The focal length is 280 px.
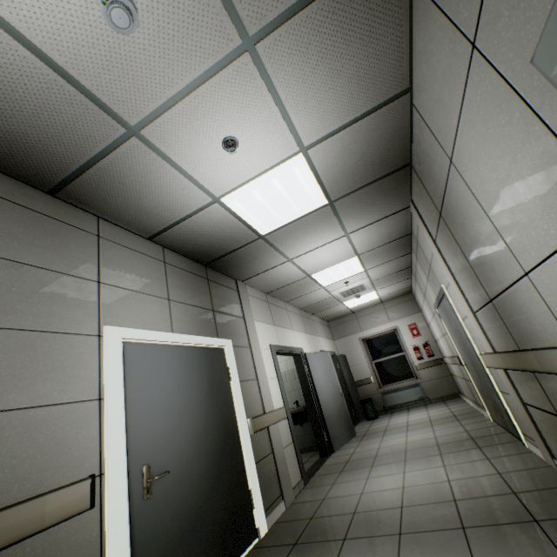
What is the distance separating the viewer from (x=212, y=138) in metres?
2.25

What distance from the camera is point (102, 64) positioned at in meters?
1.63

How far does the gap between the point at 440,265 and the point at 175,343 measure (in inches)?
137

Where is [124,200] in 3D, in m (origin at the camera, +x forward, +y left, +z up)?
(2.60, 1.43, 0.73)

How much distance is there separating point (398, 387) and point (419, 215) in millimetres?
6759

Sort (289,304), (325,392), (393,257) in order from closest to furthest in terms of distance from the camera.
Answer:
1. (393,257)
2. (325,392)
3. (289,304)

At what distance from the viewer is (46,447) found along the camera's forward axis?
5.58 ft

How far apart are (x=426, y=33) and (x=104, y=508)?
3.71 metres

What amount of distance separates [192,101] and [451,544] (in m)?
3.73

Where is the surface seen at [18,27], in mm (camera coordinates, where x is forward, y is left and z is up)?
(1410, 1315, 1271)

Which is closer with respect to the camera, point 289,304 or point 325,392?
point 325,392

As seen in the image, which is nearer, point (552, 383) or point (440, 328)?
point (552, 383)

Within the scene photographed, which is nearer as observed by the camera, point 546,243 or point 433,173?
point 546,243

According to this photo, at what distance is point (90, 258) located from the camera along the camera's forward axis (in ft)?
8.11

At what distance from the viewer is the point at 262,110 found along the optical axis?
214 cm

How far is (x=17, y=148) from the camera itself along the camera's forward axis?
1938 millimetres

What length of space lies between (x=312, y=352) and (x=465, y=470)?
4171 millimetres

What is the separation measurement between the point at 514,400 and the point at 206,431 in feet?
11.0

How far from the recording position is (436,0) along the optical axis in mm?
1516

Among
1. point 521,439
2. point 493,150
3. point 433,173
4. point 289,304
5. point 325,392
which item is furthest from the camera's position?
point 289,304

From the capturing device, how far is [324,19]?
1711 mm

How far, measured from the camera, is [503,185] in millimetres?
1633

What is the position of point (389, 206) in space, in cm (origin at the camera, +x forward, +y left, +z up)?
(391, -156, 101)
